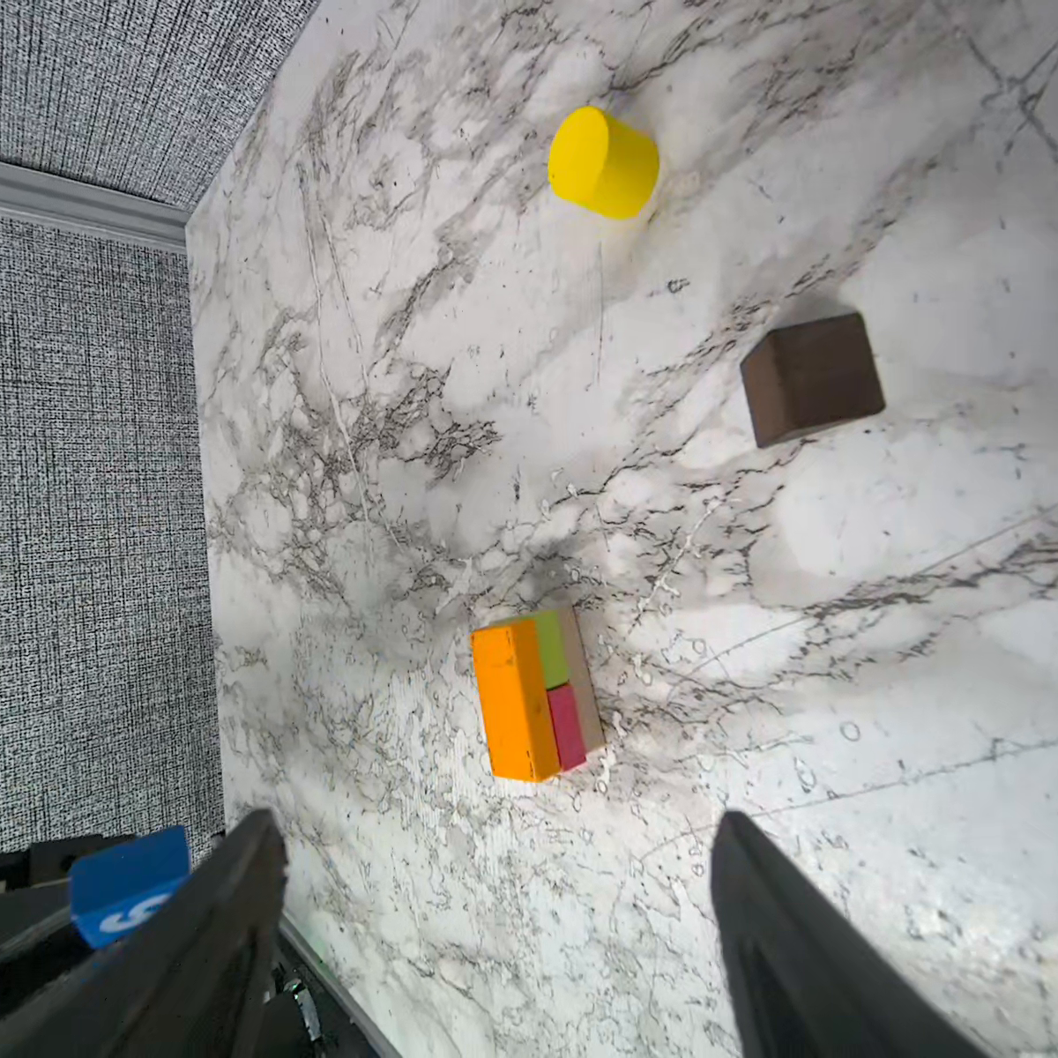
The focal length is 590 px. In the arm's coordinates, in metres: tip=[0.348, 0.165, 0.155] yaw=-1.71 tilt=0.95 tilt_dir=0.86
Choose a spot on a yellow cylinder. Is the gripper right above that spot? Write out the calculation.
Yellow cylinder: pixel (602, 163)
Spot straight below the gripper: (833, 674)
Error right in the picture ≈ -0.063 m
Error up in the picture ≈ 0.164 m
Picture right, in the arm's axes = (cos(yaw), sin(yaw)) = (cos(-1.71), sin(-1.71)) = (-0.139, -0.990)
Picture up, in the arm's axes = (-sin(yaw), cos(yaw)) = (0.990, -0.139)
Move = error right × picture right + error up × picture up = -0.063 × (-0.139, -0.990) + 0.164 × (0.990, -0.139) = (0.171, 0.040) m
New position = tip + move = (0.348, 0.165) + (0.171, 0.040) = (0.519, 0.205) m
Length of the move = √(0.171² + 0.040²) = 0.176 m
Lined up (within 0.02 m)? 0.176 ≥ 0.02, so no
